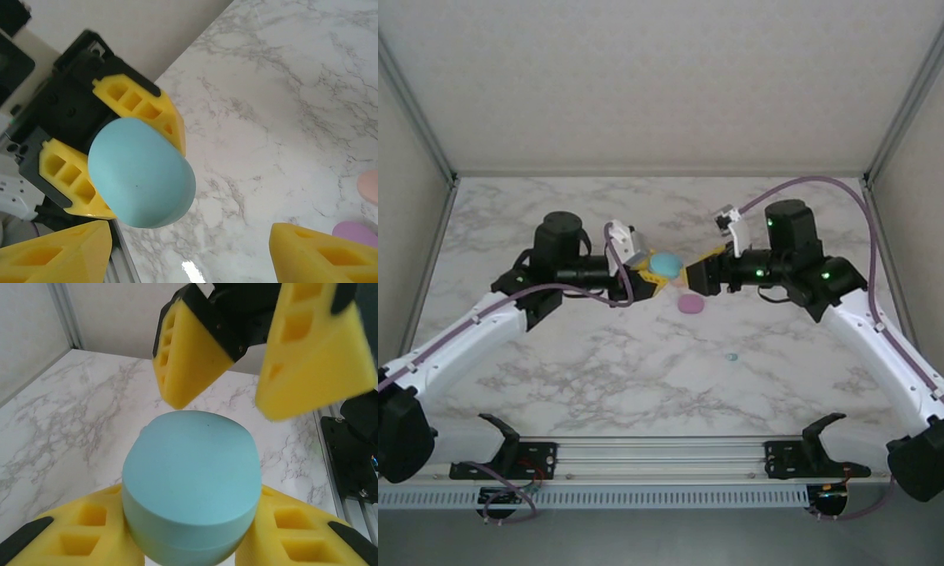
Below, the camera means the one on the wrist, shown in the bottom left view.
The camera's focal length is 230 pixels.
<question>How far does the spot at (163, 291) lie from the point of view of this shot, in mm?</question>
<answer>610 millimeters</answer>
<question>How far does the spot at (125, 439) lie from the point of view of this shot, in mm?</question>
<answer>464 millimeters</answer>
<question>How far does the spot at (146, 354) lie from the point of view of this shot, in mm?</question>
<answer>751 millimeters</answer>
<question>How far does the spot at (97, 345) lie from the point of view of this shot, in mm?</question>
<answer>770 millimeters</answer>
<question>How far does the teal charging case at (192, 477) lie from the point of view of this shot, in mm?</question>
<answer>57 millimeters</answer>
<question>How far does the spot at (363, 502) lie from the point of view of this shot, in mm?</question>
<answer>381 millimeters</answer>
